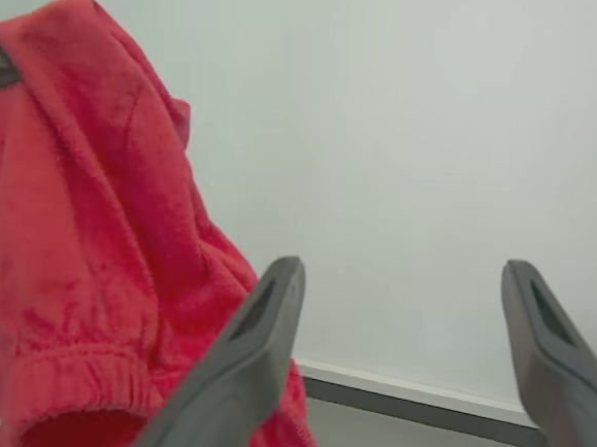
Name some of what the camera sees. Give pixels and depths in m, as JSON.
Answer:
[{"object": "hanging garment", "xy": [70, 243], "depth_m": 0.154}]

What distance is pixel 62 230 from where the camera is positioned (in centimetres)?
15.4

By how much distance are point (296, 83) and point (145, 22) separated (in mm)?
227

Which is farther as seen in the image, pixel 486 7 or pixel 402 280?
pixel 402 280

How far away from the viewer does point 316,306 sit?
0.764 metres

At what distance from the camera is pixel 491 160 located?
1.872 ft

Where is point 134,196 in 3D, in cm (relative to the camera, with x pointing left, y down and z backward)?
(4.9, -0.8, -16.7)

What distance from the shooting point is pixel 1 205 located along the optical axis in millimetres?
154

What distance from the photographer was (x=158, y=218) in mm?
167

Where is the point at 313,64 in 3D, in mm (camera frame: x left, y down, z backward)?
(-20, -197, -635)

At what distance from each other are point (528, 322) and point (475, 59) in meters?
0.530

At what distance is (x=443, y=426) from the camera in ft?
2.409

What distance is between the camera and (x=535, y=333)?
7.7 centimetres

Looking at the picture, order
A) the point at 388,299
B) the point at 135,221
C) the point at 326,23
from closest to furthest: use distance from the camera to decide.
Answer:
the point at 135,221 < the point at 326,23 < the point at 388,299

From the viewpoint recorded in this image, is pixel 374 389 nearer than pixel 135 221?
No

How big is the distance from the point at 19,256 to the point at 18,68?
0.187 feet

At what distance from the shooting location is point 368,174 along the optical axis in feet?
2.137

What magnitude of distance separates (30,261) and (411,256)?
0.562m
